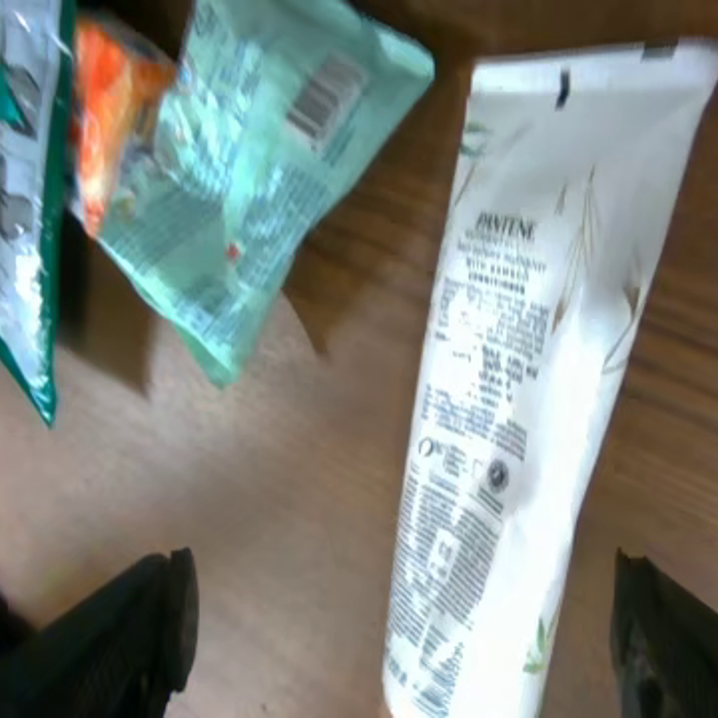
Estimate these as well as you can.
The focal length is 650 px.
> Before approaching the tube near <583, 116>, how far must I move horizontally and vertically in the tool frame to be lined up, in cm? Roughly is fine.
5 cm right / 6 cm up
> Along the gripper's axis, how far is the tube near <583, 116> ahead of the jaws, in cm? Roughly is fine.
around 9 cm
